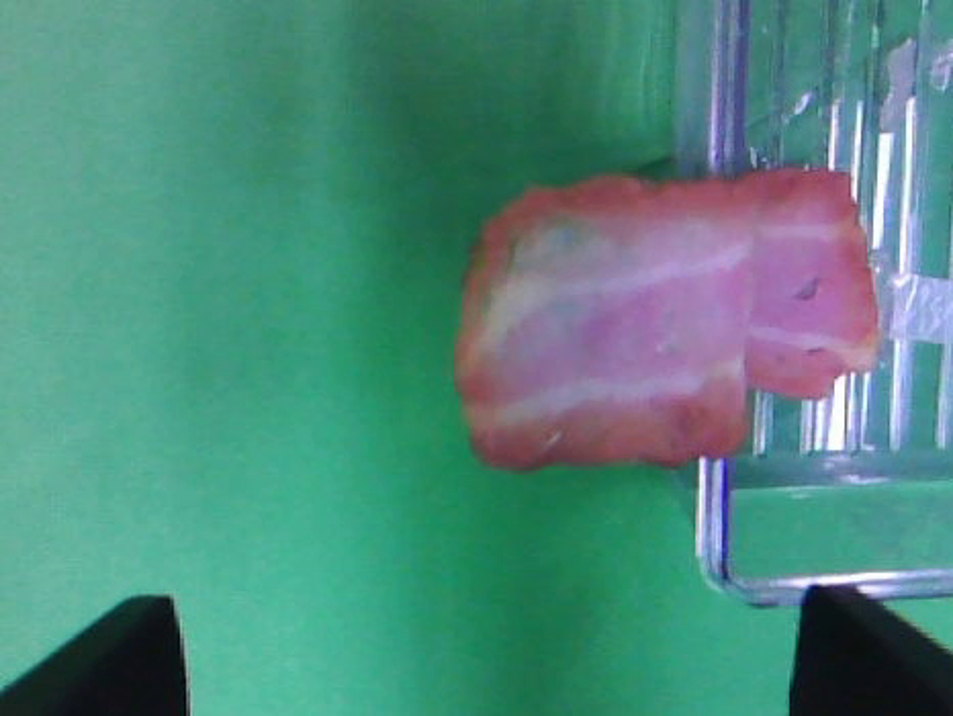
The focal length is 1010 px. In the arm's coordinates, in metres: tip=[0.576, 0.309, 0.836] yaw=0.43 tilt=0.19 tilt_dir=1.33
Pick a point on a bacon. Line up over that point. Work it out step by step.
Bacon: pixel (628, 303)
Where the gripper would land: (423, 438)
Gap right in the image ≈ 0.026 m
Gap up in the image ≈ 0.038 m
Image right, in the arm's axes = (cos(yaw), sin(yaw)) = (cos(0.43), sin(0.43)) = (0.909, 0.417)
Image up, in the arm's axes = (-sin(yaw), cos(yaw)) = (-0.417, 0.909)
Move = gap right · image right + gap up · image up = 0.026 · (0.909, 0.417) + 0.038 · (-0.417, 0.909) = (0.008, 0.045) m
Goal = tip + move = (0.576, 0.309) + (0.008, 0.045) = (0.584, 0.354) m
Distance to move = √(0.008² + 0.045²) = 0.046 m
Already lined up (within 0.02 m)? 0.046 ≥ 0.02, so no
